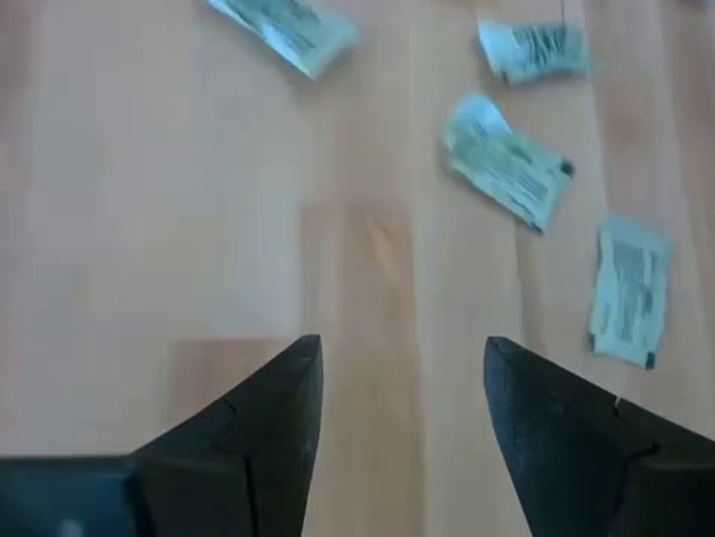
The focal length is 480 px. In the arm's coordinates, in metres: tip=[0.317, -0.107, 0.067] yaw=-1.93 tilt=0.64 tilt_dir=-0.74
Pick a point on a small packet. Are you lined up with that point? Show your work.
Small packet: at (306, 32)
Going straight down, the gripper lands at: (344, 369)
Offset right in the image ≈ -0.020 m
Offset up in the image ≈ 0.118 m
Image right, in the arm's axes = (cos(yaw), sin(yaw)) = (cos(-1.93), sin(-1.93)) = (-0.352, -0.936)
Image up, in the arm's axes = (-sin(yaw), cos(yaw)) = (0.936, -0.352)
Move = offset right * image right + offset up * image up = -0.020 * (-0.352, -0.936) + 0.118 * (0.936, -0.352) = (0.117, -0.023) m
New position = tip + move = (0.317, -0.107) + (0.117, -0.023) = (0.434, -0.130) m
Length of the move = sqrt(0.117^2 + (-0.023)^2) = 0.119 m
Lined up (within 0.02 m)? 0.119 >= 0.02, so no
